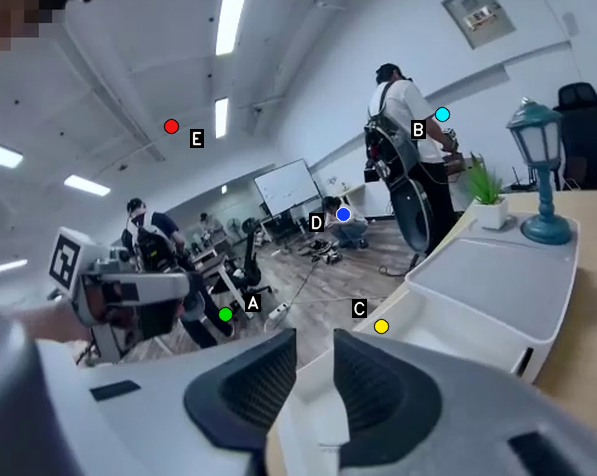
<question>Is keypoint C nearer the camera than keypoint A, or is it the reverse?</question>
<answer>Keypoint C</answer>
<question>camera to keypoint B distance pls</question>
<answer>1.36 metres</answer>
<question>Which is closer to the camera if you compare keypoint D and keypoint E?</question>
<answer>Keypoint D</answer>
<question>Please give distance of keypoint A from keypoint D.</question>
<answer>2.12 metres</answer>
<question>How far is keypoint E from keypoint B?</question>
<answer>4.51 metres</answer>
